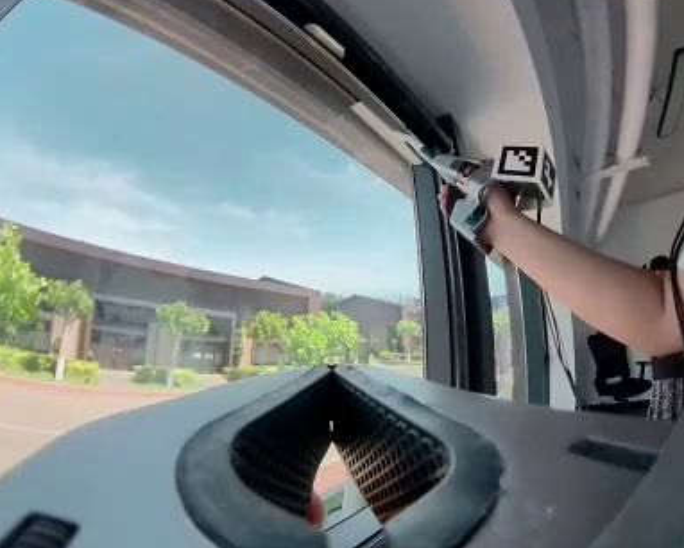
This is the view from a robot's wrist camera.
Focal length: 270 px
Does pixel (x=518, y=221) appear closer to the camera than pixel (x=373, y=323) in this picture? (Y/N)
Y.
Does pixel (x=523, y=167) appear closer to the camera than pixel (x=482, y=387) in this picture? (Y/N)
Y.
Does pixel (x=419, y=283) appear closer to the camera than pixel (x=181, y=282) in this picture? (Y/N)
N.
